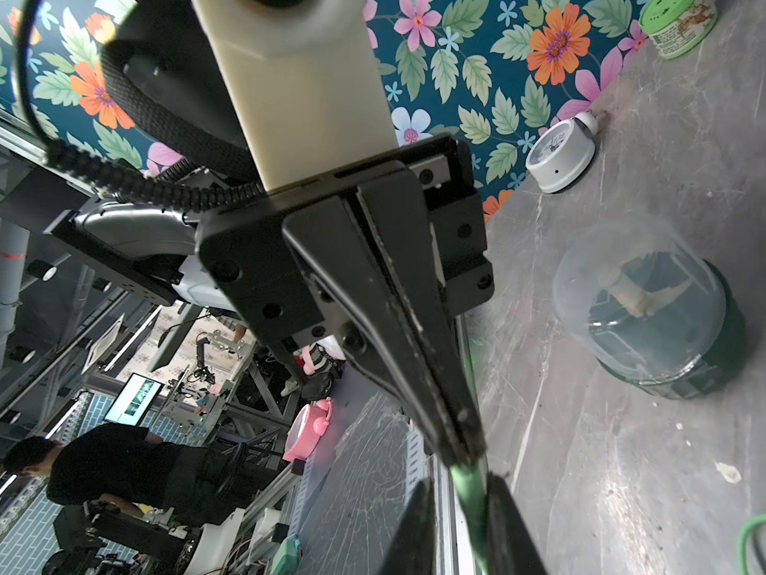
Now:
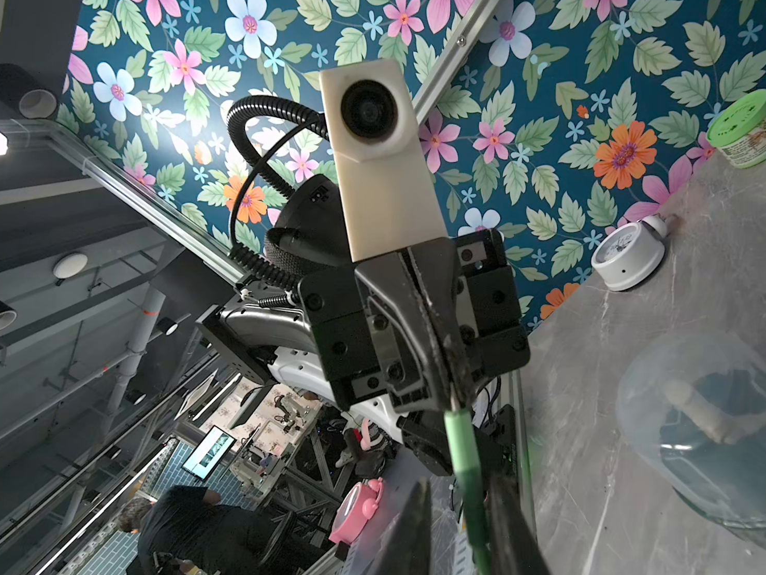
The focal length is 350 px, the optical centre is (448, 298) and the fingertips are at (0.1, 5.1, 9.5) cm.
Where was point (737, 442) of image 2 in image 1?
[655, 313]
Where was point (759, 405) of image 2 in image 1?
[677, 278]
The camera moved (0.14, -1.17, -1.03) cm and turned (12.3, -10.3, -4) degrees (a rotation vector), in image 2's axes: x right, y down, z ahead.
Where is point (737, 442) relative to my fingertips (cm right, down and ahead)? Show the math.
Same point in image 1: (655, 313)
Lens distortion: small, but non-square pixels can throw off triangulation
Depth by eye: about 17.1 cm
Right of the camera: about 14.1 cm
Down from the camera: about 6.6 cm
From the fingertips = (right, down, depth) - fingertips = (14.1, 6.6, 17.1) - (0.1, 5.1, 9.5) = (14.0, 1.5, 7.6) cm
Between the fingers? no
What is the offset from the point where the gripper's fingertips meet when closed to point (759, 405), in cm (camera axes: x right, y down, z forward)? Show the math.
Same point in image 1: (677, 278)
Lens distortion: small, but non-square pixels can throw off triangulation
Depth by eye: about 17.4 cm
Right of the camera: about 15.5 cm
Down from the camera: about 5.0 cm
From the fingertips = (right, down, depth) - fingertips = (15.5, 5.0, 17.4) - (0.1, 5.1, 9.5) = (15.4, -0.1, 7.9) cm
Between the fingers? no
